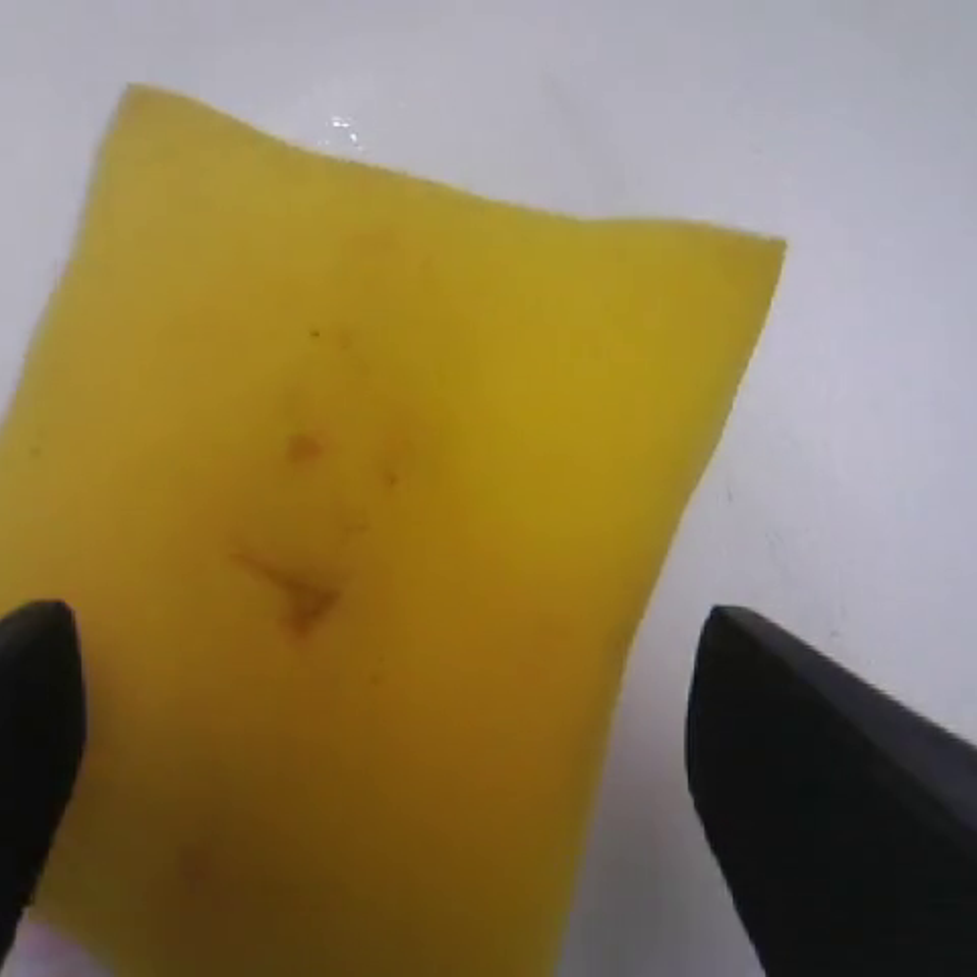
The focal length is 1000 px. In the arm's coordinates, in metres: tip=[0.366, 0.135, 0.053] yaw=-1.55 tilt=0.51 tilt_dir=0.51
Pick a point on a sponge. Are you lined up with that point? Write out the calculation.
Sponge: pixel (357, 507)
Going straight down, the gripper lands at: (405, 713)
Error right in the image ≈ -0.007 m
Error up in the image ≈ 0.027 m
Image right, in the arm's axes = (cos(yaw), sin(yaw)) = (cos(-1.55), sin(-1.55)) = (0.021, -1.000)
Image up, in the arm's axes = (-sin(yaw), cos(yaw)) = (1.000, 0.021)
Move = error right * image right + error up * image up = -0.007 * (0.021, -1.000) + 0.027 * (1.000, 0.021) = (0.027, 0.008) m
Target = tip + move = (0.366, 0.135) + (0.027, 0.008) = (0.393, 0.143) m
Length of the move = sqrt(0.027^2 + 0.008^2) = 0.028 m
Lined up (within 0.02 m)? 0.028 >= 0.02, so no
